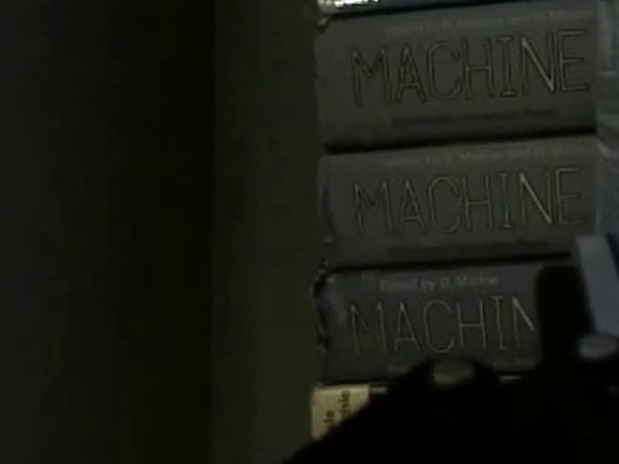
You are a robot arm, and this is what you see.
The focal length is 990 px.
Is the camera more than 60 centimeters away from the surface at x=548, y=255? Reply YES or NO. NO.
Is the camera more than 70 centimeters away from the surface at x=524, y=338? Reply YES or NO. NO.
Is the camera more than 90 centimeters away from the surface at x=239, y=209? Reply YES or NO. NO.
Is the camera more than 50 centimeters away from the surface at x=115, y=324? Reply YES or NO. NO.
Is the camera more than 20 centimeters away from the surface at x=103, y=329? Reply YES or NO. YES.
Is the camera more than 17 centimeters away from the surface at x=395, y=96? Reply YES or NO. YES.
